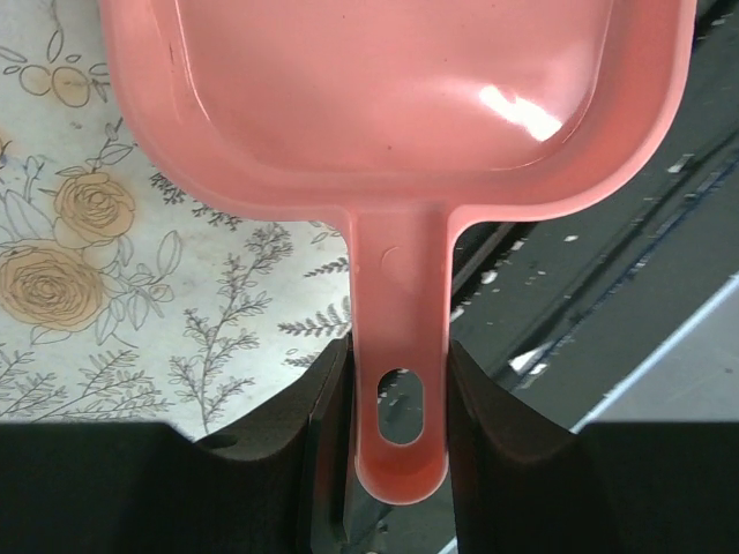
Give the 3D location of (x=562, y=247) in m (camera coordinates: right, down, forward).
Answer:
(0.093, -0.014, 0.232)

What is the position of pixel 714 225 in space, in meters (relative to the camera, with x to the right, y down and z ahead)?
(0.174, -0.026, 0.236)

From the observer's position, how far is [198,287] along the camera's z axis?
0.22 meters

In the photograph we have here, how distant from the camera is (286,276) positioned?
8.62 inches

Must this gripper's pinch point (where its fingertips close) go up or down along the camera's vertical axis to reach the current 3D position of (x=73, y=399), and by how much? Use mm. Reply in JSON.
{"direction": "down", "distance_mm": 35}

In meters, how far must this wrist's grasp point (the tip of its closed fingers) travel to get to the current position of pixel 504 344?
0.12

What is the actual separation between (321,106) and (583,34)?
6.5cm

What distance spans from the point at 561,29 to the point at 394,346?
87mm

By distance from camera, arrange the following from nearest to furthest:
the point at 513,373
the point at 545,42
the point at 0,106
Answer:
the point at 545,42 < the point at 0,106 < the point at 513,373

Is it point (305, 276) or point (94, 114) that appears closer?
point (94, 114)

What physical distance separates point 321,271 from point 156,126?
0.11 metres

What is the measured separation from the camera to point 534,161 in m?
0.13

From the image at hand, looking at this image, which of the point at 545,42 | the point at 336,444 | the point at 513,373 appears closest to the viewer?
the point at 336,444

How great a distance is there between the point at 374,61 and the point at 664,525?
11.3cm

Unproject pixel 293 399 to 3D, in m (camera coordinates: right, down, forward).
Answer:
(-0.014, 0.023, 0.096)

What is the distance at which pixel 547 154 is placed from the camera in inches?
5.03

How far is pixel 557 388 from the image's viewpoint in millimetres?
272

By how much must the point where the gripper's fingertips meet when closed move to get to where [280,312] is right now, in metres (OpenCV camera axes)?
(-0.049, -0.004, 0.078)

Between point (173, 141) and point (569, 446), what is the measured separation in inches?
4.45

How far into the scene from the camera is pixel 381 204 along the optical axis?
0.12 meters

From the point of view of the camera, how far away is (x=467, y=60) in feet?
0.39

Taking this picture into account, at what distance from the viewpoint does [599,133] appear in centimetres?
12.0

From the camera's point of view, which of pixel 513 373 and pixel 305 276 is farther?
pixel 513 373

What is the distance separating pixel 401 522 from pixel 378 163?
0.833 ft

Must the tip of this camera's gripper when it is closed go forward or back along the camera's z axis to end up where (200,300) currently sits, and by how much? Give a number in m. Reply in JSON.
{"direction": "forward", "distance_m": 0.070}

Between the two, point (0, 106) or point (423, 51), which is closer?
point (423, 51)

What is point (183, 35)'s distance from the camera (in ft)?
0.39
